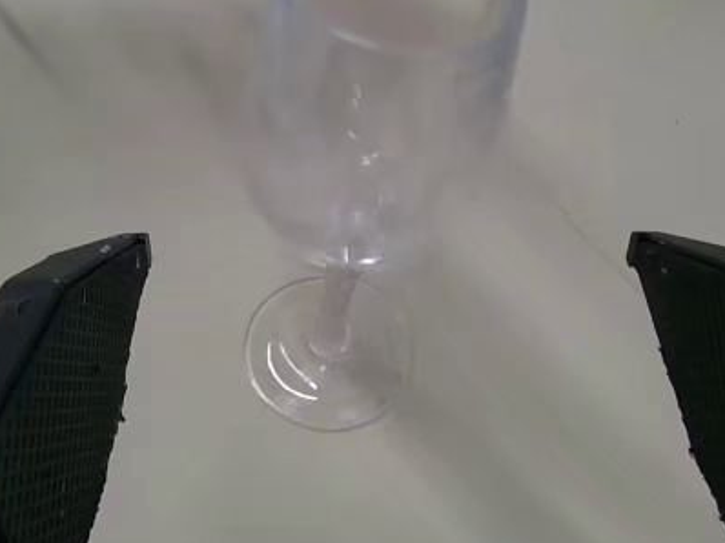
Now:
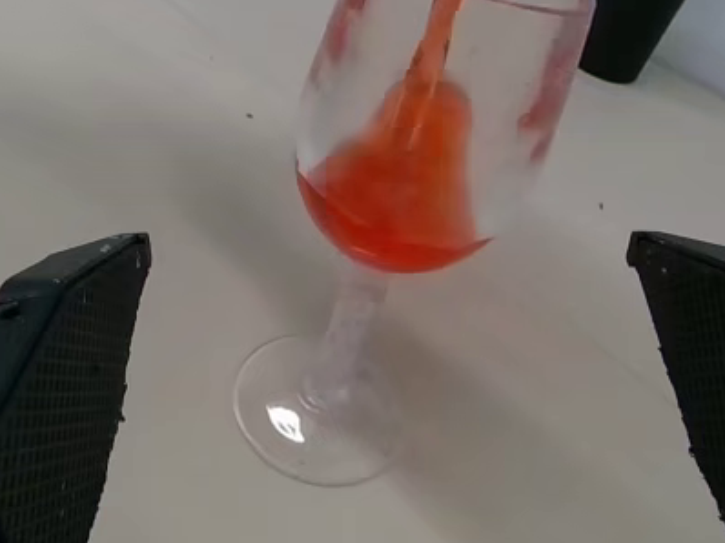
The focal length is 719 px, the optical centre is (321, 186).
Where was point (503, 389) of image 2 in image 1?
[521, 335]
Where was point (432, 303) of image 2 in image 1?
[461, 242]
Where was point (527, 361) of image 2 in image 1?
[553, 305]
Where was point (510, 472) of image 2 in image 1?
[511, 423]
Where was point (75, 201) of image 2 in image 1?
[117, 145]
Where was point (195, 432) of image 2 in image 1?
[207, 378]
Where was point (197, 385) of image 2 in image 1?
[213, 332]
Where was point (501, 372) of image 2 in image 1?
[522, 317]
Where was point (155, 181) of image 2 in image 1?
[194, 119]
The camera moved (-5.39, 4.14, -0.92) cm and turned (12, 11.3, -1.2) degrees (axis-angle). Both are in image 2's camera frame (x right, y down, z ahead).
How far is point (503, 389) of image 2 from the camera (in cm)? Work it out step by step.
Match in image 1: (521, 335)
Lens distortion: small
Corrected for the turn = (521, 335) rotated by (-12, -11.3, 1.2) degrees = (377, 497)
Disparity in x = 377 - 503 = -126 px
Pixels from centre = 377 - 321 = 56 px
Depth = (focal length * move right - pixels from centre * move ahead) / disparity = (719 * (-5.39) - 56 * (-0.92)) / (-126) = (-3875.41 - (-51.52)) / (-126) = -3823.89 / (-126) = 30.3 cm
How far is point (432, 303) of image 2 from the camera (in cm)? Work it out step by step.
Match in image 1: (461, 242)
Lens distortion: small
Corrected for the turn = (461, 242) rotated by (-12, -11.3, 1.2) degrees = (317, 398)
Disparity in x = 317 - 432 = -115 px
Pixels from centre = 317 - 321 = -4 px
Depth = (focal length * move right - pixels from centre * move ahead) / disparity = (719 * (-5.39) - (-4) * (-0.92)) / (-115) = (-3875.41 - 3.68) / (-115) = -3879.09 / (-115) = 33.7 cm
